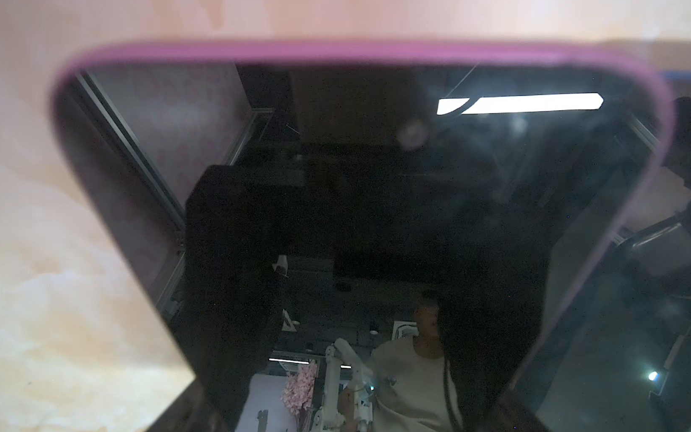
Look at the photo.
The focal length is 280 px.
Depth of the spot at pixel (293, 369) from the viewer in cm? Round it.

9 centimeters.

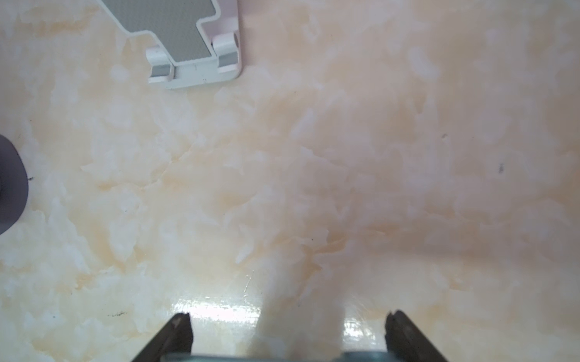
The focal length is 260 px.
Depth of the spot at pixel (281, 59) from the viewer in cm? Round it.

19 centimeters.

